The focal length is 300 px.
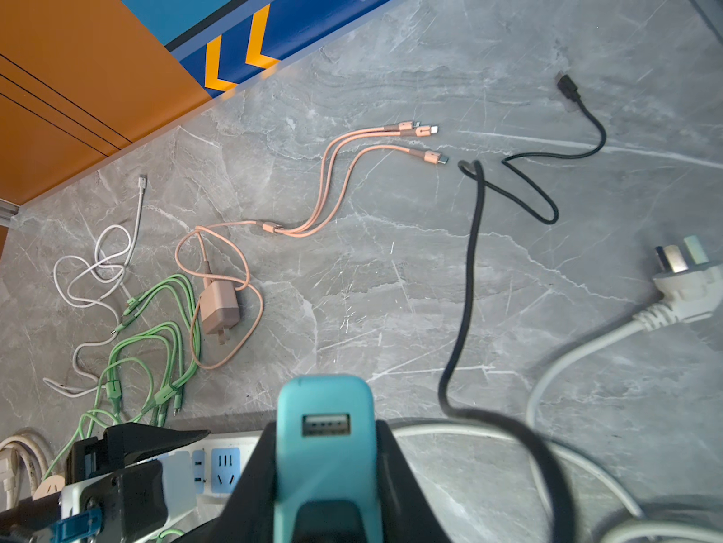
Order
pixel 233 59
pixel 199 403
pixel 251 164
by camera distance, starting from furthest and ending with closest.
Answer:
1. pixel 233 59
2. pixel 251 164
3. pixel 199 403

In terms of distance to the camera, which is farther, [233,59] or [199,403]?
[233,59]

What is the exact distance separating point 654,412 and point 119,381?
1.777 ft

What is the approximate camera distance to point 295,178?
0.367 metres

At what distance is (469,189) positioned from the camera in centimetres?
29.8

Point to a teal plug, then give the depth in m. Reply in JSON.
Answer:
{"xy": [323, 399], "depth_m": 0.079}

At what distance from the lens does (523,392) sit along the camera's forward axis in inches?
9.75

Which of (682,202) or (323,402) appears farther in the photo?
(682,202)

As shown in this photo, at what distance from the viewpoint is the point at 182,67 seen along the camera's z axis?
43.7 cm

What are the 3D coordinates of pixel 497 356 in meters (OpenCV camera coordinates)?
(0.106, 0.063, 0.258)

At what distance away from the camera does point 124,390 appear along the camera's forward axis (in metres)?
0.373

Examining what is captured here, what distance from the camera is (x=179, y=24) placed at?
15.16 inches

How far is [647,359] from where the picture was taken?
232mm

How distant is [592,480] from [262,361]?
28.1cm

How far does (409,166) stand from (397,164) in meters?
0.014

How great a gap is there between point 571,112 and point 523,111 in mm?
37

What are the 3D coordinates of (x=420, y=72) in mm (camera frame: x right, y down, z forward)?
(64, -208, 347)

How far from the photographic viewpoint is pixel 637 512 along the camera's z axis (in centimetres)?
21.4
